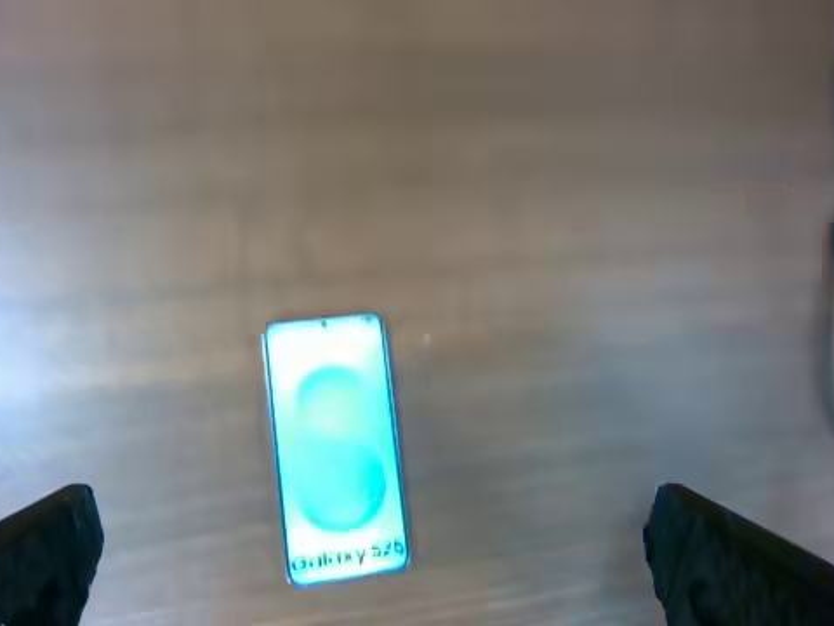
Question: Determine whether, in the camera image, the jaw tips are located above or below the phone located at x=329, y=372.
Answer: below

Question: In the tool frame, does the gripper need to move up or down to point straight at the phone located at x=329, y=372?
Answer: down

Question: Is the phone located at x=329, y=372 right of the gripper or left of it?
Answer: left

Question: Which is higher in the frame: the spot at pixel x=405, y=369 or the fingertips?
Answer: the spot at pixel x=405, y=369

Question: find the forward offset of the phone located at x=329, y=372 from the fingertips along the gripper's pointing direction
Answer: about 218 mm

